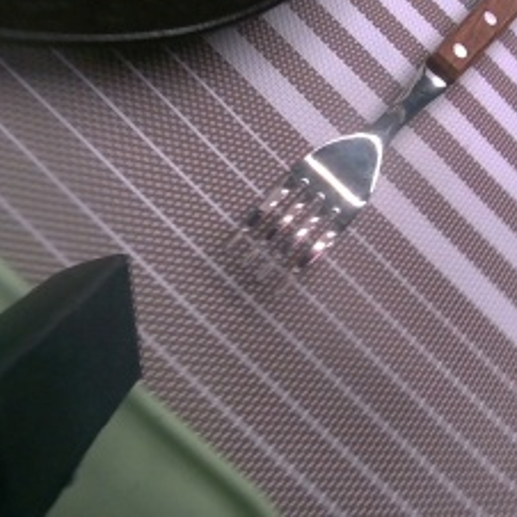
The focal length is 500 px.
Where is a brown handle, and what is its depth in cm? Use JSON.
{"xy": [490, 28], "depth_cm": 19.4}
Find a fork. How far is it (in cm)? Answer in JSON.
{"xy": [314, 202], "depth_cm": 15.2}
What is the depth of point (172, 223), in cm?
13.5
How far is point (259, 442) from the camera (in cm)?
12.7
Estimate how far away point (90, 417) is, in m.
0.074
